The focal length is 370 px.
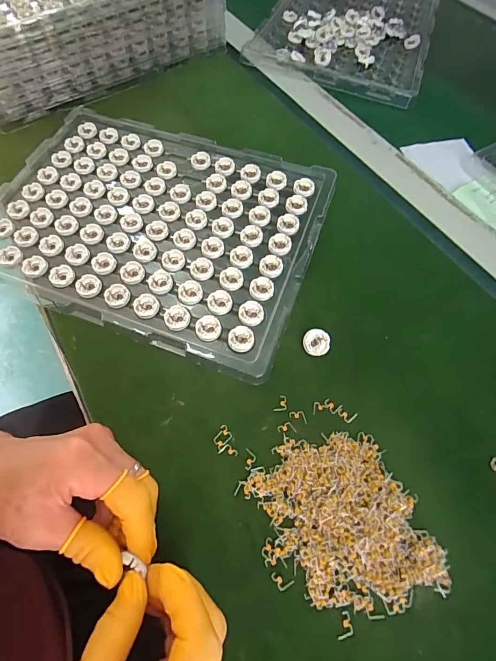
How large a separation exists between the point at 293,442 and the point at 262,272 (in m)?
0.157

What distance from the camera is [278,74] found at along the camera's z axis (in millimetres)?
502

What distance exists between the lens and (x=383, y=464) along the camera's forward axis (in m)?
0.301

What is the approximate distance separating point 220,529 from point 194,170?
1.191 ft

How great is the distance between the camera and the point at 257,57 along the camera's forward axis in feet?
1.678

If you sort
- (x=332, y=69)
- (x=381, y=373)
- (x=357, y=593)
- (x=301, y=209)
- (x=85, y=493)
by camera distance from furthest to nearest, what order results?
(x=332, y=69)
(x=301, y=209)
(x=381, y=373)
(x=357, y=593)
(x=85, y=493)

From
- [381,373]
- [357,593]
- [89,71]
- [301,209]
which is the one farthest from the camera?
[89,71]

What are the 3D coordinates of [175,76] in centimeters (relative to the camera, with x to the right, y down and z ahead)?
(-10.4, -36.4, 49.7)

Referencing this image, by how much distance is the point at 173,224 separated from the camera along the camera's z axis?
386 millimetres

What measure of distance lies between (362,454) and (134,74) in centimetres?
54.6

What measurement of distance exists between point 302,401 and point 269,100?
0.407 metres

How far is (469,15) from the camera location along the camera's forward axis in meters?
0.657

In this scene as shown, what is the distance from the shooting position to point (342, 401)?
1.052ft

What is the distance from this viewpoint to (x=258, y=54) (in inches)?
20.18

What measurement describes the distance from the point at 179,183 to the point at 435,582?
0.415 m

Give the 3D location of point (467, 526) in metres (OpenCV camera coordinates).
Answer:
(0.157, 0.139, 0.287)

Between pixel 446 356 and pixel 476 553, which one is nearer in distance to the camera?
pixel 476 553

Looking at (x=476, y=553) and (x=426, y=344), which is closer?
(x=476, y=553)

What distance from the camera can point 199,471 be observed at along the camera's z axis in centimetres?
29.6

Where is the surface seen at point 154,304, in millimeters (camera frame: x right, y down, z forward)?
(-88, -25, 344)

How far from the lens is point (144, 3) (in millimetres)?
427

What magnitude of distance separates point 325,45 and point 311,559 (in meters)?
0.653

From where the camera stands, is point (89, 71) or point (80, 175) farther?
point (89, 71)
